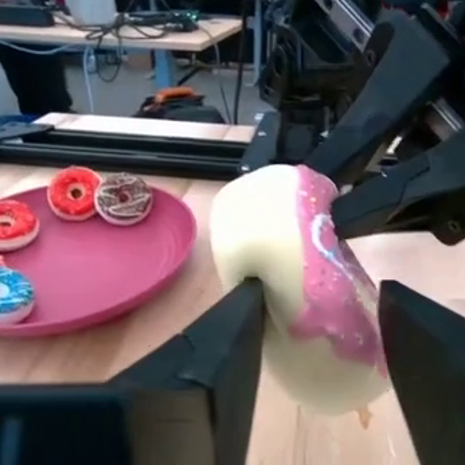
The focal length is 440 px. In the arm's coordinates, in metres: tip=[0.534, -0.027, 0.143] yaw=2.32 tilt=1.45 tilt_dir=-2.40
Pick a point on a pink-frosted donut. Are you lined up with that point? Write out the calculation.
Pink-frosted donut: pixel (274, 243)
Where the gripper would land, going straight down: (323, 303)
Offset right in the picture ~ -0.012 m
Offset up in the picture ~ 0.009 m
Picture right, in the arm's axes = (cos(yaw), sin(yaw)) = (cos(2.32), sin(2.32)) = (-0.681, 0.732)
Picture up, in the arm's axes = (-sin(yaw), cos(yaw)) = (-0.732, -0.681)
Move = offset right * picture right + offset up * picture up = -0.012 * (-0.681, 0.732) + 0.009 * (-0.732, -0.681) = (0.002, -0.015) m
Goal = tip + move = (0.534, -0.027) + (0.002, -0.015) = (0.536, -0.042) m
Distance to move = sqrt(0.002**2 + (-0.015)**2) = 0.015 m
Lined up (within 0.02 m)? 0.015 < 0.02, so yes
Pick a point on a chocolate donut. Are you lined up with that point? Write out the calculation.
Chocolate donut: pixel (122, 196)
Where the gripper would land, going straight down: (323, 303)
Offset right in the picture ~ -0.148 m
Offset up in the picture ~ 0.271 m
Picture right, in the arm's axes = (cos(yaw), sin(yaw)) = (cos(2.32), sin(2.32)) = (-0.681, 0.732)
Picture up, in the arm's axes = (-sin(yaw), cos(yaw)) = (-0.732, -0.681)
Move = offset right * picture right + offset up * picture up = -0.148 * (-0.681, 0.732) + 0.271 * (-0.732, -0.681) = (-0.098, -0.293) m
Goal = tip + move = (0.534, -0.027) + (-0.098, -0.293) = (0.436, -0.320) m
Distance to move = sqrt((-0.098)**2 + (-0.293)**2) = 0.309 m
Lined up (within 0.02 m)? 0.309 >= 0.02, so no
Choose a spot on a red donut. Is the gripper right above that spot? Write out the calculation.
Red donut: pixel (74, 183)
Where the gripper would land, going straight down: (323, 303)
Offset right in the picture ~ -0.196 m
Offset up in the picture ~ 0.282 m
Picture right, in the arm's axes = (cos(yaw), sin(yaw)) = (cos(2.32), sin(2.32)) = (-0.681, 0.732)
Picture up, in the arm's axes = (-sin(yaw), cos(yaw)) = (-0.732, -0.681)
Move = offset right * picture right + offset up * picture up = -0.196 * (-0.681, 0.732) + 0.282 * (-0.732, -0.681) = (-0.073, -0.336) m
Goal = tip + move = (0.534, -0.027) + (-0.073, -0.336) = (0.461, -0.363) m
Distance to move = sqrt((-0.073)**2 + (-0.336)**2) = 0.344 m
Lined up (within 0.02 m)? 0.344 >= 0.02, so no
